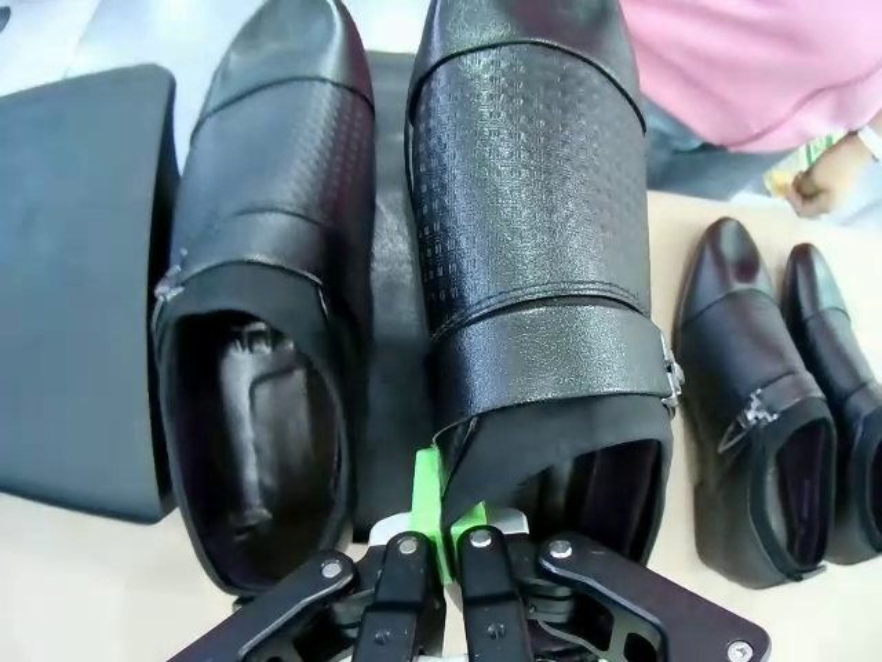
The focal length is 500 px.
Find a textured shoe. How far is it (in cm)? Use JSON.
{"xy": [553, 366], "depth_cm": 9.9}
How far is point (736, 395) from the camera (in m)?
0.285
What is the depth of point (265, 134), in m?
0.165
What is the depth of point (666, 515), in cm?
32.5
